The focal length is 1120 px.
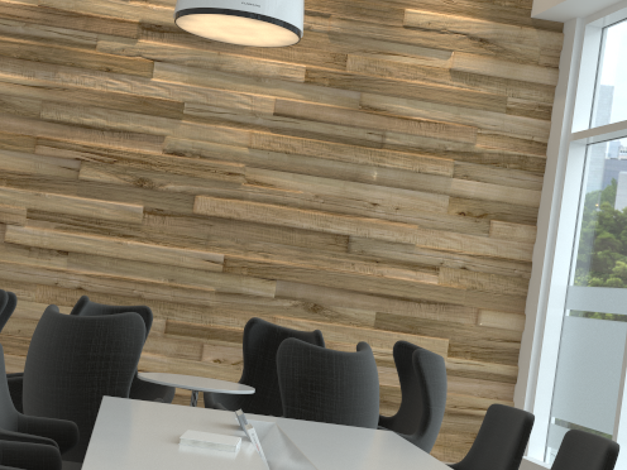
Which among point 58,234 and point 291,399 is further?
point 58,234

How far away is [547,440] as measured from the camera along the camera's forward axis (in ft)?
34.0

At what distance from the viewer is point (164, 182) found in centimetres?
1036

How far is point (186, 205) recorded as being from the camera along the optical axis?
34.1ft

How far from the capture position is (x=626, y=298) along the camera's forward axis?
30.9 feet

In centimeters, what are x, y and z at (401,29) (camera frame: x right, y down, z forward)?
(82, -193, 1069)

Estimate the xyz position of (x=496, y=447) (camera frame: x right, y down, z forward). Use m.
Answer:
(0.89, 1.04, 5.44)

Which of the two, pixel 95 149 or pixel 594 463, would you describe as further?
pixel 95 149

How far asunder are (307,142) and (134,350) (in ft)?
15.6

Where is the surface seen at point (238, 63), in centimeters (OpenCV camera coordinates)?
(-70, -159, 1048)

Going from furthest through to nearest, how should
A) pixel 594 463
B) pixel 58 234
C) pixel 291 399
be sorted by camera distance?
pixel 58 234, pixel 291 399, pixel 594 463

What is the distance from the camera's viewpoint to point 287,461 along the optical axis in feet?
15.3

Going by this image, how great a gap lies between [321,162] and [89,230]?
7.40ft

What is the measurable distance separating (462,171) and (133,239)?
10.4 ft

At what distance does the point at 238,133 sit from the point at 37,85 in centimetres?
189

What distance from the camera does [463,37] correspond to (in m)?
10.7

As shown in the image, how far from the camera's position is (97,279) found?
10246 millimetres

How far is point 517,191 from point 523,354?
1.55 metres

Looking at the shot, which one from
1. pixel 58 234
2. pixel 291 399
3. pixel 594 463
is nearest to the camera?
pixel 594 463

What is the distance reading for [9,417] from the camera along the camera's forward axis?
204 inches

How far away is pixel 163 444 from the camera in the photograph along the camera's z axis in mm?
4235

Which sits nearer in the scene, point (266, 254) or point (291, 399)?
point (291, 399)

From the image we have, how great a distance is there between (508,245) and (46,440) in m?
6.80
